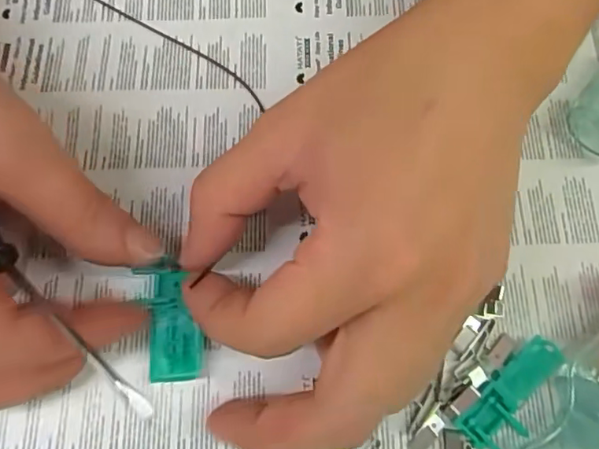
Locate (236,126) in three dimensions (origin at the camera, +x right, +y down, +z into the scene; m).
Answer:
(-0.026, -0.041, 0.215)

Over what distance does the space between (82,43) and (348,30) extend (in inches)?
4.58

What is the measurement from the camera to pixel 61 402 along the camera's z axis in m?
0.192

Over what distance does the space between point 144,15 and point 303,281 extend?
6.15 inches

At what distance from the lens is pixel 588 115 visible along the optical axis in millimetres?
201

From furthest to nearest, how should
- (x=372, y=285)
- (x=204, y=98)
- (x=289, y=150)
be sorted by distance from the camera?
(x=204, y=98) > (x=289, y=150) > (x=372, y=285)

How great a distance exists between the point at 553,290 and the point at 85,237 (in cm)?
16.7

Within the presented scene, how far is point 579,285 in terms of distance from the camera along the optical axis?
19.8 cm

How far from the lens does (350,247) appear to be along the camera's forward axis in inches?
5.11

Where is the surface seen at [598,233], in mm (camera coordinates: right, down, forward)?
(117, 3, 202)

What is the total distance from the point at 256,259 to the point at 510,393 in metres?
0.101

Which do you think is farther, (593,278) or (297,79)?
(297,79)

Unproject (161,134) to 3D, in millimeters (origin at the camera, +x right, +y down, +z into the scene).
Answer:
(-57, -37, 216)

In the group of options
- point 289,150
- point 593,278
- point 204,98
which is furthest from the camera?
point 204,98

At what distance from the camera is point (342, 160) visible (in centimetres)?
14.1

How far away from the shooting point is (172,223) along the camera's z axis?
0.678 feet

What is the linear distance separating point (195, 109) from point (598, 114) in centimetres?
16.1

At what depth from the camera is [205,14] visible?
8.99 inches

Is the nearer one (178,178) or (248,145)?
(248,145)

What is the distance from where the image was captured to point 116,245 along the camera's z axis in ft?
0.574

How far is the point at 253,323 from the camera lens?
0.153m

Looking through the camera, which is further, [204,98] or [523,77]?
[204,98]

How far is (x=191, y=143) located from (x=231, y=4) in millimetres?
68
